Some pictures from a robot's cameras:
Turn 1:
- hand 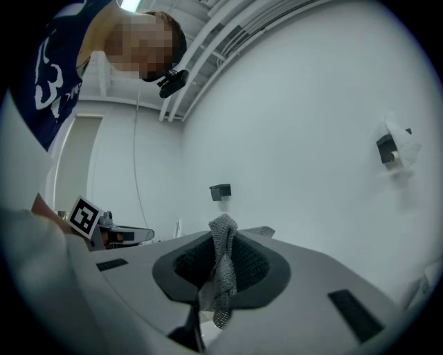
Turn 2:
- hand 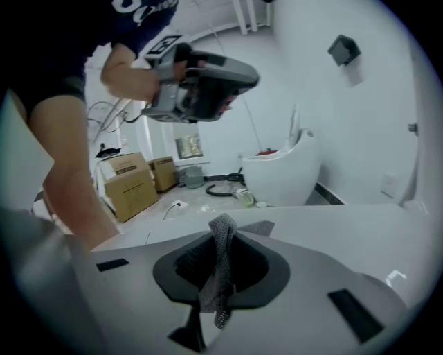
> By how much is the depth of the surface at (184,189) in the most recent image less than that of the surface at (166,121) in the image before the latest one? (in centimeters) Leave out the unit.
29
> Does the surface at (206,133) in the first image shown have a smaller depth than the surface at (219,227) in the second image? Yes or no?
no
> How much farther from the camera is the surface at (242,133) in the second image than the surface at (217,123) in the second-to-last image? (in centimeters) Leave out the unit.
40
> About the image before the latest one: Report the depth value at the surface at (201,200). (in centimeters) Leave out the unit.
140
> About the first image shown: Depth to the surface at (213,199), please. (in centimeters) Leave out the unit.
100
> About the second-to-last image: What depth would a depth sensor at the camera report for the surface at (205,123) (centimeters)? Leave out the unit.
137
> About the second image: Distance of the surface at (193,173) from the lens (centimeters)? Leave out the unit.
170
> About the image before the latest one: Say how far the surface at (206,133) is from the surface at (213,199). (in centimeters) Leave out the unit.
89
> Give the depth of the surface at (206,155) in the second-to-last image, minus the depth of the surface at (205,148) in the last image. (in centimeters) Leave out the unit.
-51
